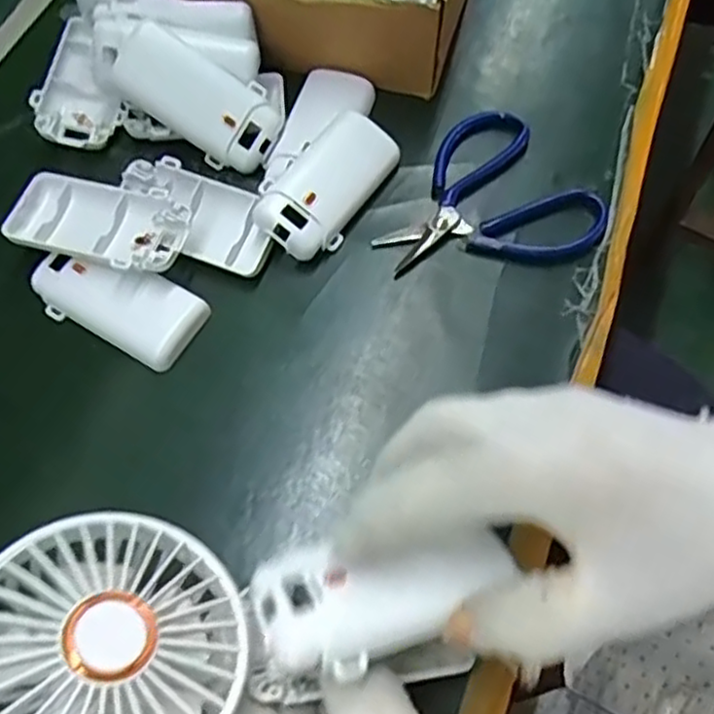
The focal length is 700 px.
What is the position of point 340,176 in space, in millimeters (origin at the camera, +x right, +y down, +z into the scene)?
(-9, -100, 390)

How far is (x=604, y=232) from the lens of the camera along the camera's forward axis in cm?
39.1

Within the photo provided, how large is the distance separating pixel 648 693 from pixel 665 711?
1.8 centimetres

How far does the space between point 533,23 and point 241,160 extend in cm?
21.1

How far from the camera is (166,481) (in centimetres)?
34.5

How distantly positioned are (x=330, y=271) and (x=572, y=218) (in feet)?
0.455

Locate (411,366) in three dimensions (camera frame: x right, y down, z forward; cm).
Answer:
(2.8, 0.5, 35.9)

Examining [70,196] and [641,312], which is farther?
[641,312]

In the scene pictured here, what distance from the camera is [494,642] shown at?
0.769ft

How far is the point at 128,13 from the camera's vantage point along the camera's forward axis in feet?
1.310

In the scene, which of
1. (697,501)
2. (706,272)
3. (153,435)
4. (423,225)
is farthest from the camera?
(706,272)

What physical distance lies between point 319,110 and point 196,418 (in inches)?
7.79

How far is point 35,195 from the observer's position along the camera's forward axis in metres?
0.384

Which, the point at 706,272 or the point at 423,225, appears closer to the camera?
the point at 423,225

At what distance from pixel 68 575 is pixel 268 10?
1.050ft

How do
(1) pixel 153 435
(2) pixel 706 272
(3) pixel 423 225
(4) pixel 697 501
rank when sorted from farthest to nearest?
(2) pixel 706 272, (3) pixel 423 225, (1) pixel 153 435, (4) pixel 697 501

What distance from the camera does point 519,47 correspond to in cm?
44.0

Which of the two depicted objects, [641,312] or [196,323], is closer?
[196,323]

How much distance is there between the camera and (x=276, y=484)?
34.1 centimetres

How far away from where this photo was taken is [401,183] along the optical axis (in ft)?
1.352

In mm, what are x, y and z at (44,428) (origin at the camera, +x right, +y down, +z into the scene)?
(-160, 37, 360)

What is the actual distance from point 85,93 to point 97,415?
206mm

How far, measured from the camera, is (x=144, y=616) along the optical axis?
222 mm
